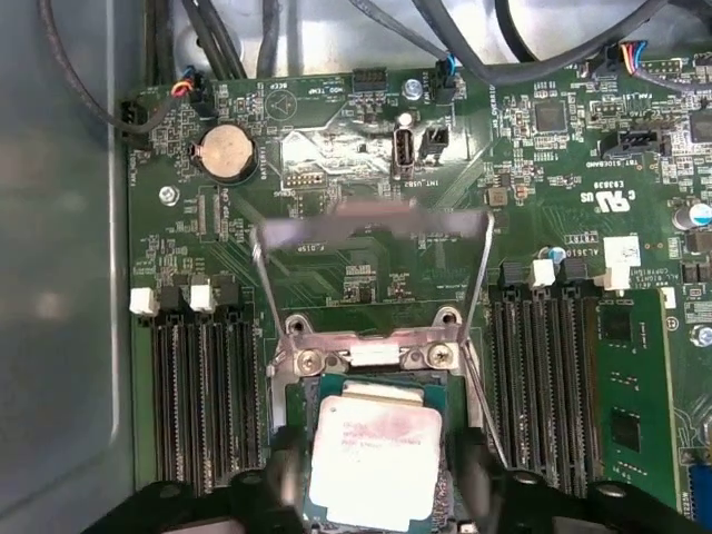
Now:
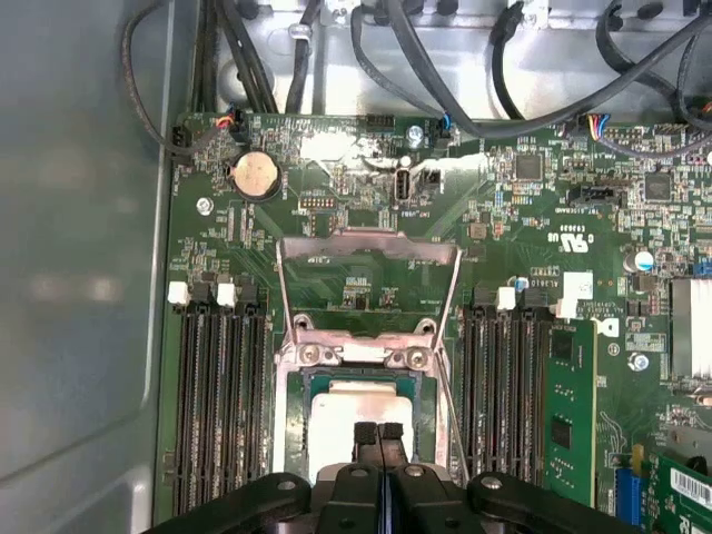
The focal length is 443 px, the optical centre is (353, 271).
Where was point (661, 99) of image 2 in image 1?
[695, 26]
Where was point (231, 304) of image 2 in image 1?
[209, 309]
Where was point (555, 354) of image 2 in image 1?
[607, 335]
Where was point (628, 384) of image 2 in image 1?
[693, 363]
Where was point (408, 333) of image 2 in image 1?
[426, 325]
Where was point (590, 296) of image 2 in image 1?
[637, 263]
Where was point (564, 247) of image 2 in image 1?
[601, 208]
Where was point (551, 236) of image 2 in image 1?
[584, 196]
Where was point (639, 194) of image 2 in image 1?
[683, 137]
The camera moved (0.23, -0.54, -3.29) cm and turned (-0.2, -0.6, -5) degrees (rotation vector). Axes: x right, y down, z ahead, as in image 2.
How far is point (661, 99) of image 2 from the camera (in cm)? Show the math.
Match in image 1: (695, 26)
Lens distortion: small
Corrected for the turn = (695, 26) rotated by (0.2, 0.6, 5) degrees = (724, 53)
Disparity in x = 724 - 661 = 63 px
Pixels from centre = 724 - 353 = 371 px
Depth = (focal length · move right - pixels from centre · move ahead) / disparity = (443 · 0.23 - 371 · (-3.29)) / 63 = (101.89 - (-1220.59)) / 63 = 1322.48 / 63 = 21.0 cm
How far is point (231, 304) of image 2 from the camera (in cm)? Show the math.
Match in image 1: (209, 309)
Lens distortion: small
Corrected for the turn = (209, 309) rotated by (0.2, 0.6, 5) degrees = (211, 295)
Disparity in x = 211 - 231 = -20 px
Pixels from centre = 211 - 353 = -142 px
Depth = (focal length · move right - pixels from centre · move ahead) / disparity = (443 · 0.23 - (-142) · (-3.29)) / (-20) = (101.89 - 467.18) / (-20) = -365.29 / (-20) = 18.3 cm
